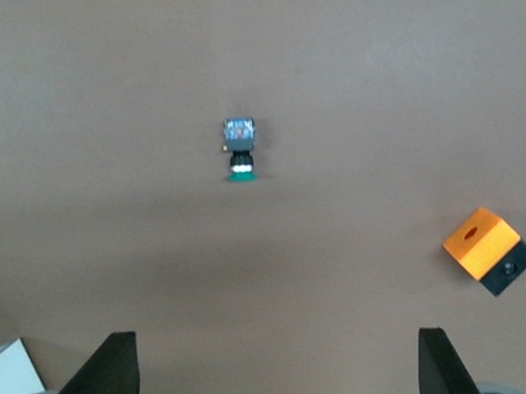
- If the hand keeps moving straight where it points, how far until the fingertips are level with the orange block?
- That'd be 15.2 inches.
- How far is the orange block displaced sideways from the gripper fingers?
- 8.6 inches right, roughly.
